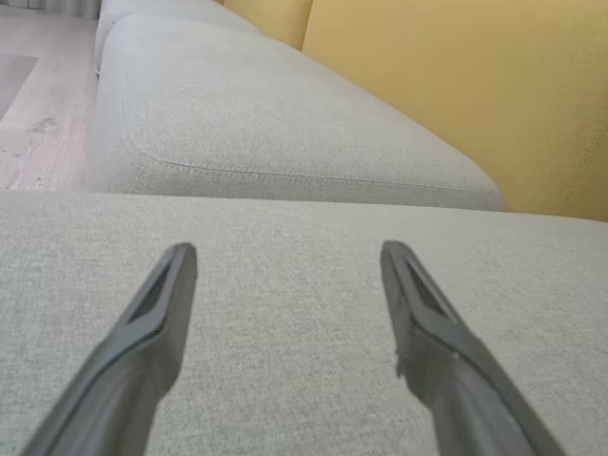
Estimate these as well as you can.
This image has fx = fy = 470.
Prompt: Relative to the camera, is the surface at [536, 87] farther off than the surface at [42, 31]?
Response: no

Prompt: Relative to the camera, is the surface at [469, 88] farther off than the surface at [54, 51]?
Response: no

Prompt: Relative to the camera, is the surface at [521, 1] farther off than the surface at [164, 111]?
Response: yes

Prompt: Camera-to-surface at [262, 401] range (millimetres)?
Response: around 175 millimeters

